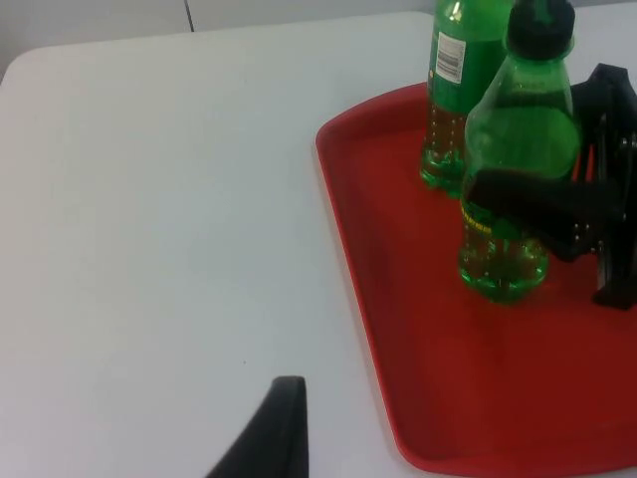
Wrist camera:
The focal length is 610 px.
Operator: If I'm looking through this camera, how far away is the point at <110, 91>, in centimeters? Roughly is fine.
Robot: 66 cm.
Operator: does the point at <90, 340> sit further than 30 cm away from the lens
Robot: yes
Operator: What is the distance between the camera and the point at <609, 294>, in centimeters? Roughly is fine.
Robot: 34 cm, roughly.
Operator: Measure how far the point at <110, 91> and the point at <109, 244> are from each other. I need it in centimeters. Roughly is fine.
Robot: Close to 22 cm.
